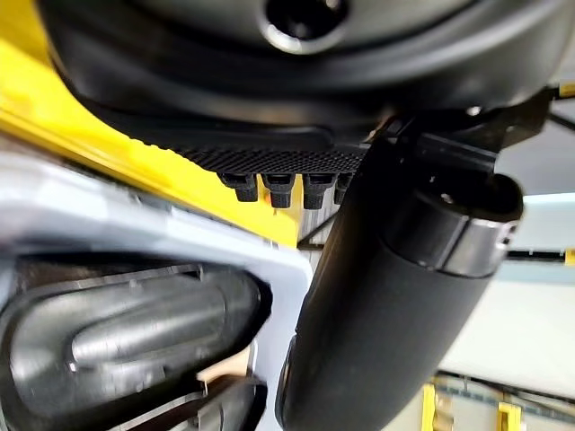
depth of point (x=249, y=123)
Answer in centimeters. 5.8
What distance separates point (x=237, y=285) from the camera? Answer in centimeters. 38.9
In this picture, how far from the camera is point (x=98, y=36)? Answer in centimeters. 4.4
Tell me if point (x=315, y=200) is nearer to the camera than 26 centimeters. yes
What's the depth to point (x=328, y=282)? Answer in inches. 2.8
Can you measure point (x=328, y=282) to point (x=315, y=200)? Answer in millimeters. 78
